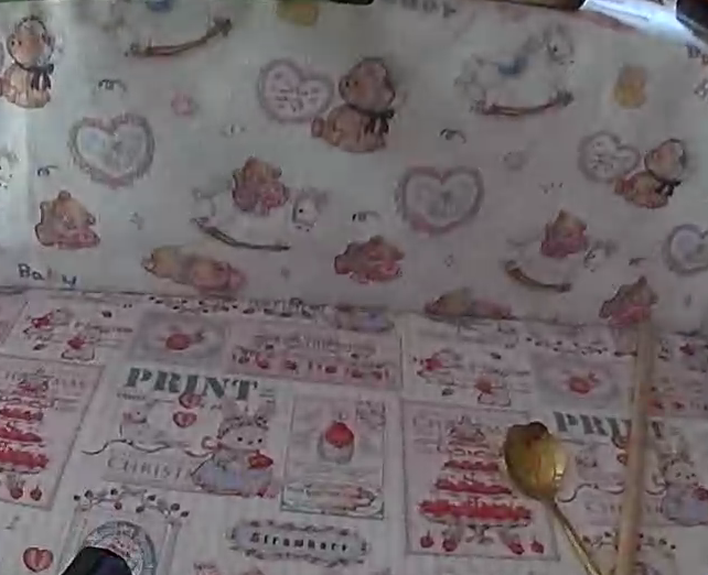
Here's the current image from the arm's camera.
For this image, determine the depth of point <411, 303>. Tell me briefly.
I'd say 30.7 cm.

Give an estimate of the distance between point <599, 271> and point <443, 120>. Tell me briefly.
Close to 10.9 cm.

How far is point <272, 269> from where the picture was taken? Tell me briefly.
That's 29.3 cm.

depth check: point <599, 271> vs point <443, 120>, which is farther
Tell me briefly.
I think point <599, 271>.

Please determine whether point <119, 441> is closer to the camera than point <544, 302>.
yes

